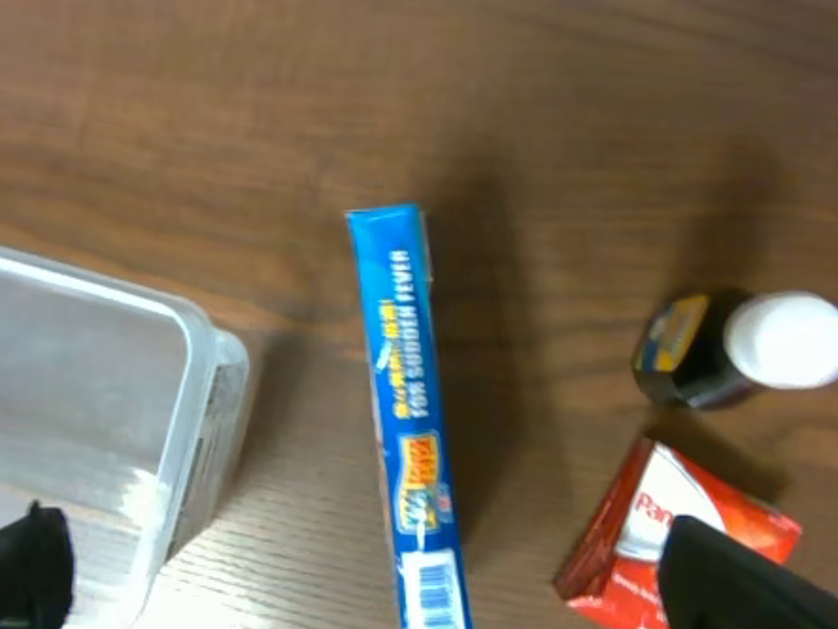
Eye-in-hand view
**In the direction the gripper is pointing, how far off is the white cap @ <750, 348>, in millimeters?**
112 millimeters.

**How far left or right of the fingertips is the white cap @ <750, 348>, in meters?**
0.128 meters right, roughly.

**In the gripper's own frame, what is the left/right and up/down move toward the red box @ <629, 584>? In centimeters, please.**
It's 11.4 centimeters right and 13.6 centimeters down.

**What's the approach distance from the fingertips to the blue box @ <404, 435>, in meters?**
About 0.108 meters, forward only.

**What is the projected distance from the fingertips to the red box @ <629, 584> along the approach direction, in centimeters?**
Estimated 12.5 centimeters.

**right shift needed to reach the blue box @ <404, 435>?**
yes

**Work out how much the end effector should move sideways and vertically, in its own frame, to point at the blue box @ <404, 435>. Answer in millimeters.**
It's 13 millimeters right and 48 millimeters down.

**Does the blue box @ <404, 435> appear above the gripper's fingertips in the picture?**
Yes.

